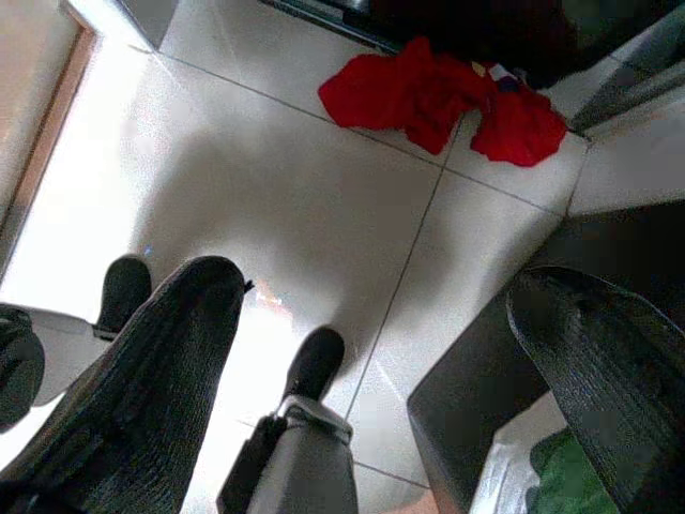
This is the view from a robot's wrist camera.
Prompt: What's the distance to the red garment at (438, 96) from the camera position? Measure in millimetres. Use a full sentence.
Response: Along the camera's viewing axis, the red garment at (438, 96) is 621 mm out.

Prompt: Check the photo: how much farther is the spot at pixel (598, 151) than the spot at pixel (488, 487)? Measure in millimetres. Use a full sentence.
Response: The front-to-back separation from the spot at pixel (488, 487) back to the spot at pixel (598, 151) is 317 mm.

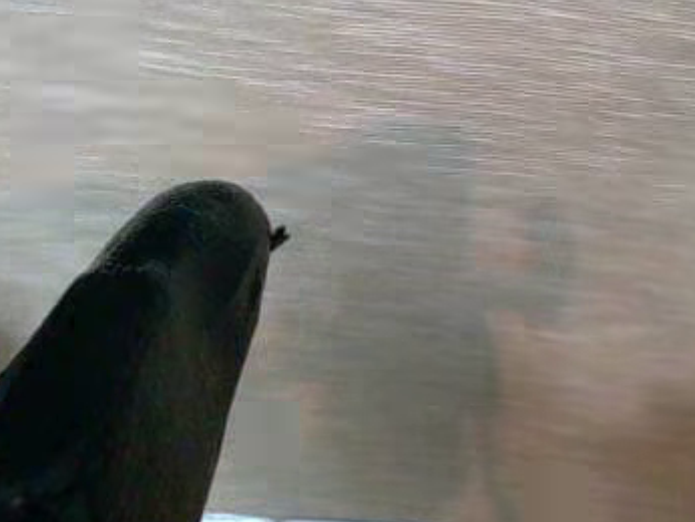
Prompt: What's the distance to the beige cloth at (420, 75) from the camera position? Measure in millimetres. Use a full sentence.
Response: Along the camera's viewing axis, the beige cloth at (420, 75) is 253 mm out.

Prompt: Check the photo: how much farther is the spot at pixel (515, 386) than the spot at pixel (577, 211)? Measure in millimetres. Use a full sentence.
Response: The front-to-back separation from the spot at pixel (577, 211) back to the spot at pixel (515, 386) is 49 mm.

